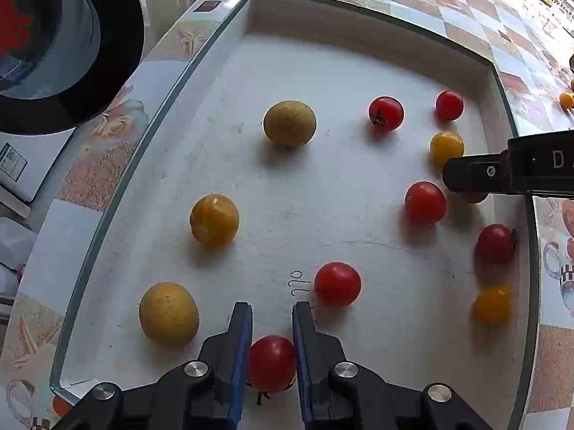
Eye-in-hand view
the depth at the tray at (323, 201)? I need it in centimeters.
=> 15.4 cm, roughly.
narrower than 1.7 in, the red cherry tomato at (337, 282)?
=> yes
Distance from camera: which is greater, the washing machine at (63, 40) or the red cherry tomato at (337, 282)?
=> The washing machine is farther.
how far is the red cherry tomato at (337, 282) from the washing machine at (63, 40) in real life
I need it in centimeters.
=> I get 83.7 cm.
